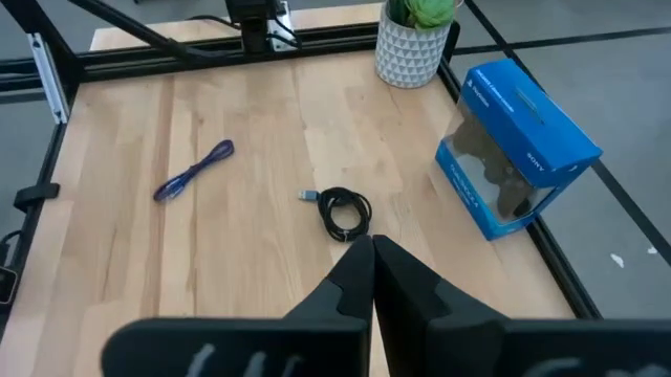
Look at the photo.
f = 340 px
> Distance between end-effector fingertips and the connector located at (308, 195) (inches)? Leave out the unit.
16.6
> Distance between end-effector fingertips and the blue controller box located at (516, 151) (inches)? Leave out the unit.
13.7
